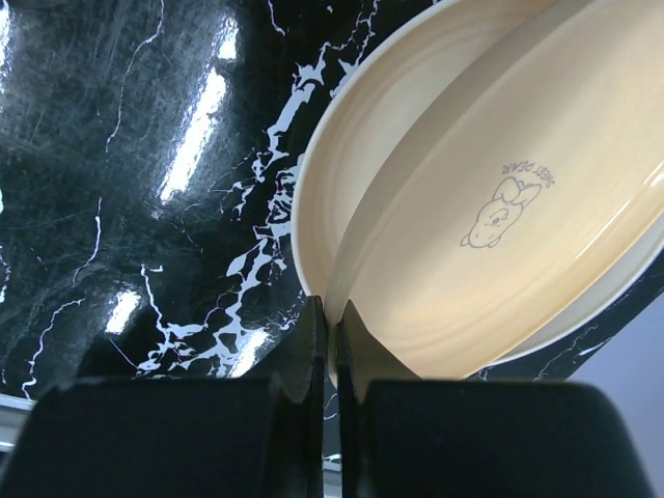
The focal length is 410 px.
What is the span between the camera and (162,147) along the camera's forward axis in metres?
0.178

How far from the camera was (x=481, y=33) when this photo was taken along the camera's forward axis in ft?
0.555

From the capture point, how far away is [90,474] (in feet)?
0.096

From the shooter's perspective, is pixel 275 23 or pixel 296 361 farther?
pixel 275 23

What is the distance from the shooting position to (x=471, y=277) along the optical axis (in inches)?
7.09

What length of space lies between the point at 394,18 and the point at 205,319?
178 millimetres

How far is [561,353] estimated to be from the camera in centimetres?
29.4

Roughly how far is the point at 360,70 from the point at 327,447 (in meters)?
0.145

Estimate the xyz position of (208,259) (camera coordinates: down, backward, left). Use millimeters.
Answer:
(3, -211, 67)

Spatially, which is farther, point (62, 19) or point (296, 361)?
point (62, 19)

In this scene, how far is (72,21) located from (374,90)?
0.118 m

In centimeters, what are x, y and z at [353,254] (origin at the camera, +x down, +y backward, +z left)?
(0.0, -11.3, -0.5)

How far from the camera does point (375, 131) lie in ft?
0.604

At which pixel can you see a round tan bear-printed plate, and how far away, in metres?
[498,156], 0.137 metres

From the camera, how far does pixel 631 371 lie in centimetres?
31.9

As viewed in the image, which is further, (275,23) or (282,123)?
(282,123)

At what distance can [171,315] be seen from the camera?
0.741ft

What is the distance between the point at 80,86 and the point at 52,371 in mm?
167
